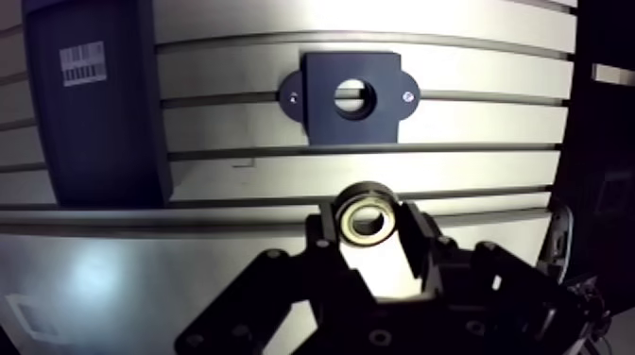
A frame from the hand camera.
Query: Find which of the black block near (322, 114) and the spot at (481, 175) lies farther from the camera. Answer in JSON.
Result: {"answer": "spot at (481, 175)"}
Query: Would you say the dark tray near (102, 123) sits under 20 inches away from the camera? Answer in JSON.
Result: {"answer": true}
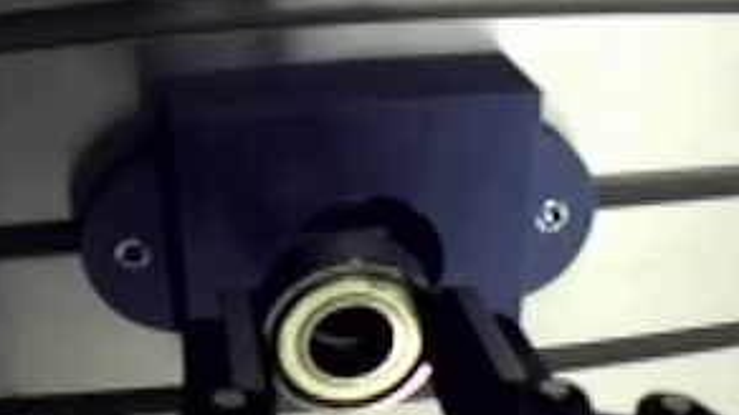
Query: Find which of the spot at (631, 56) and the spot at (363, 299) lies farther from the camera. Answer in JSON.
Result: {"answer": "spot at (631, 56)"}
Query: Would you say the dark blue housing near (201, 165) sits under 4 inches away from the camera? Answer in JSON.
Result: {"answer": false}
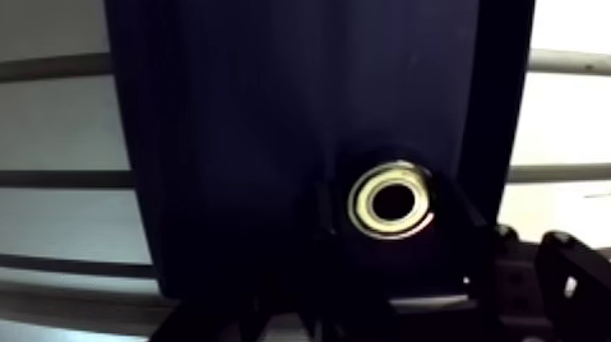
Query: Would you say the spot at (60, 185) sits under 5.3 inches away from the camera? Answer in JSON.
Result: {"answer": false}
